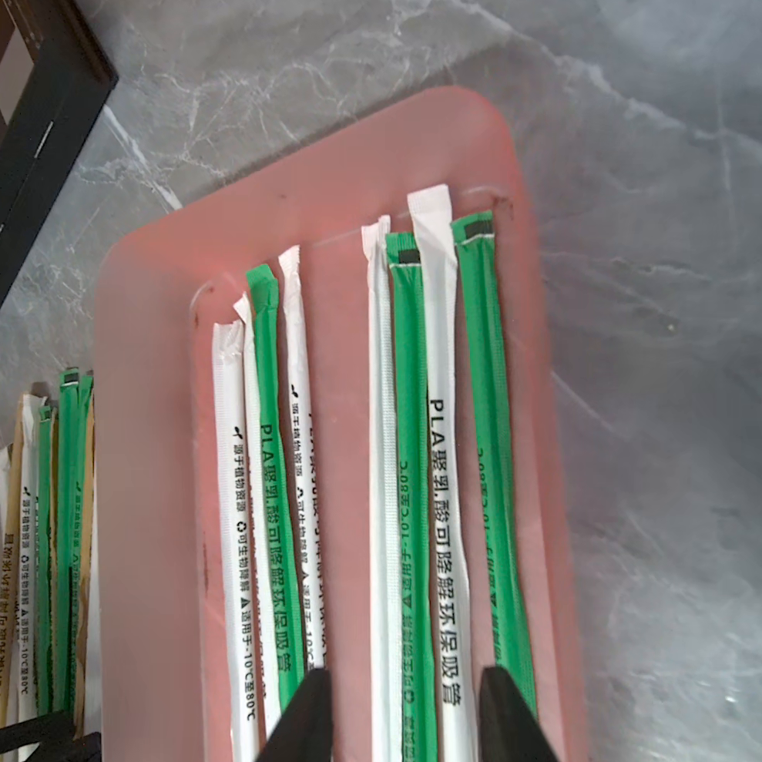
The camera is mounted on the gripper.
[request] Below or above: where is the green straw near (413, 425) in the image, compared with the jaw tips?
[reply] Above.
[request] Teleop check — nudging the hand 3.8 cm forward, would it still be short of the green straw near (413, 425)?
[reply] Yes.
